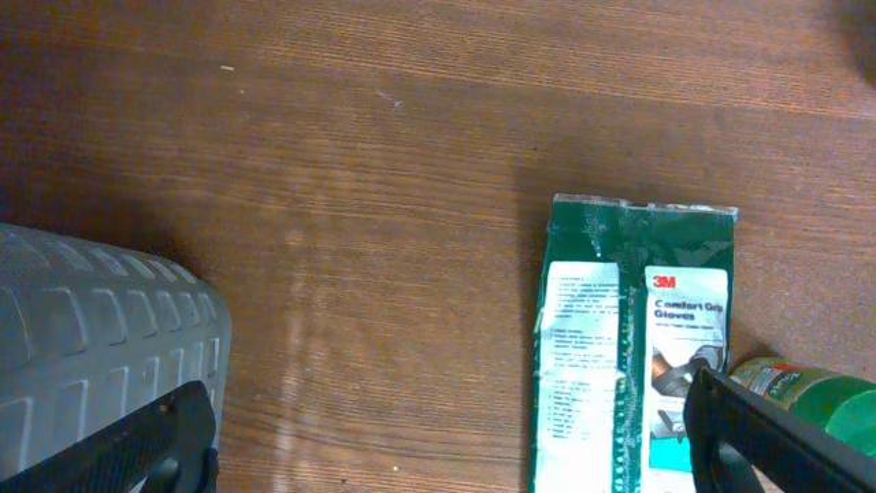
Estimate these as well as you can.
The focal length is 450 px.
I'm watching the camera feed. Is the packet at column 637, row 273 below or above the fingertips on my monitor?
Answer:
above
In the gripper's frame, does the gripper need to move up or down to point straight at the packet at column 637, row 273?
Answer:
down
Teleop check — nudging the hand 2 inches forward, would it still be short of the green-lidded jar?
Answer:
yes
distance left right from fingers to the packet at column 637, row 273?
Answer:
right: 5.3 inches
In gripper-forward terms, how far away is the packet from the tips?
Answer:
about 7.6 inches
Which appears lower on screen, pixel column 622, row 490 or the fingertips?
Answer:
pixel column 622, row 490
